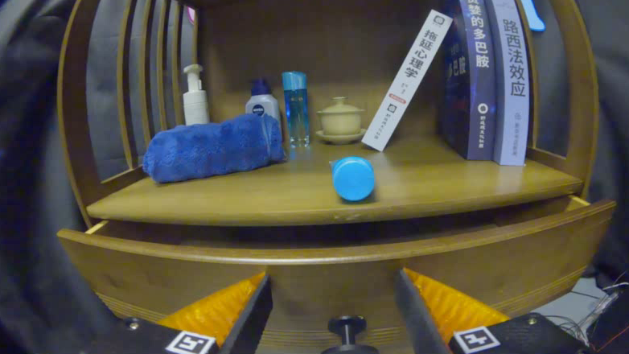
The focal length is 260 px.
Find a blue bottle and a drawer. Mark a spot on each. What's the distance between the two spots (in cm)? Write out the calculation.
Blue bottle: at (352, 179), depth ≈ 18.9 cm
Drawer: at (337, 271), depth ≈ 14.1 cm
Gap in the image plane ≈ 6.1 cm
Depth gap = 18.9 − 14.1 = 4.8 cm
Straight-line distance = √(gap in the image plane² + depth gap²) = √(6.1² + 4.8²) = 7.8 cm
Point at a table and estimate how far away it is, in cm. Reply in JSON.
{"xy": [458, 187], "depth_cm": 21.4}
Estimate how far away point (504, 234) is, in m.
0.14
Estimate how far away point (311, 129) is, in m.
0.49
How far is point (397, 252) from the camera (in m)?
0.14
